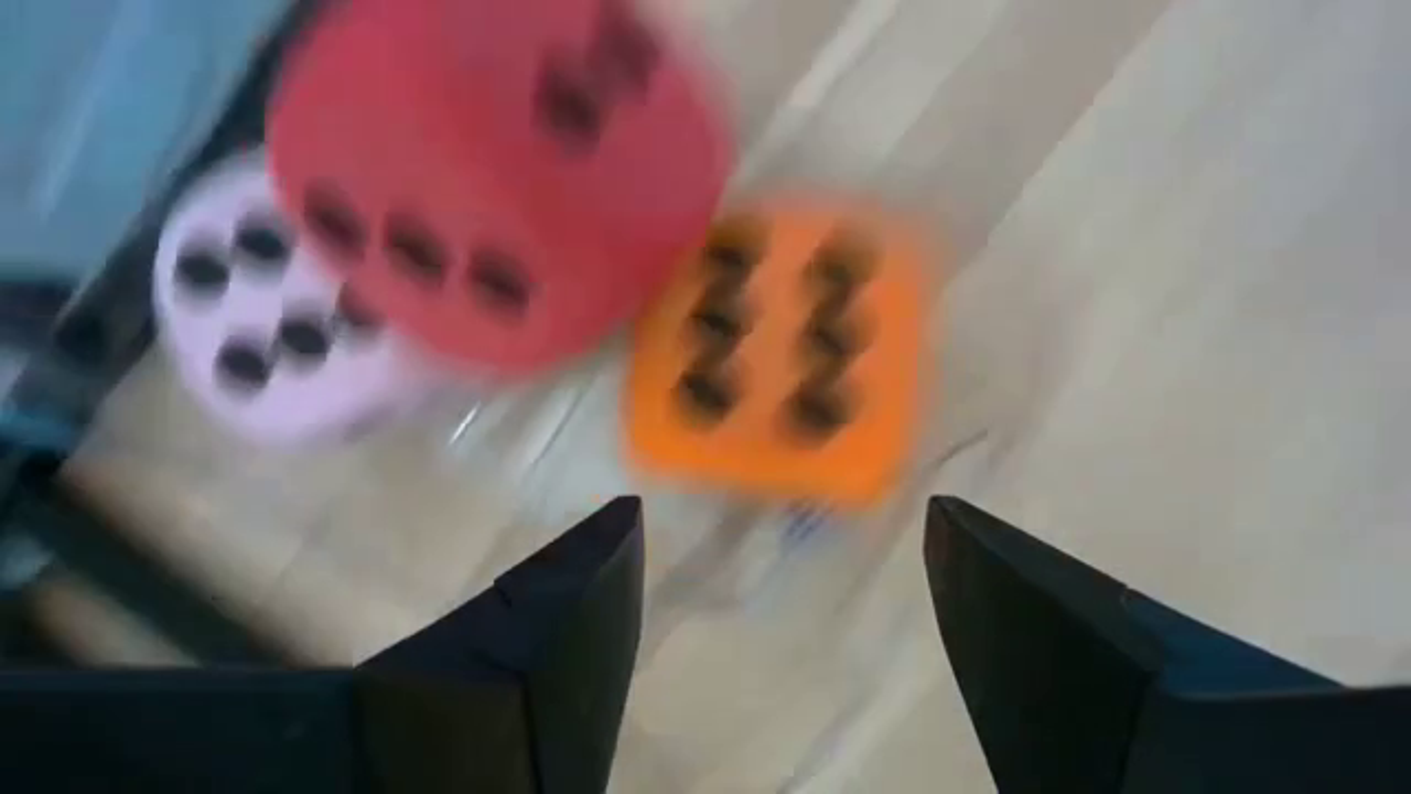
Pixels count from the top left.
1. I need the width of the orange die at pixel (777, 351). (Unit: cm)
Probably around 7.9 centimetres.
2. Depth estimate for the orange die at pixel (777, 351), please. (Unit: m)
The orange die at pixel (777, 351) sits about 0.200 metres away.
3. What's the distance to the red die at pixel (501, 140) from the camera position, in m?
About 0.159 metres from the camera.
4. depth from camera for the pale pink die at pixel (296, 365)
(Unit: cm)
Estimated at 21.4 centimetres.
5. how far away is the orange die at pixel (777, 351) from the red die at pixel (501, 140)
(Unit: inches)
Just about 3.5 inches.
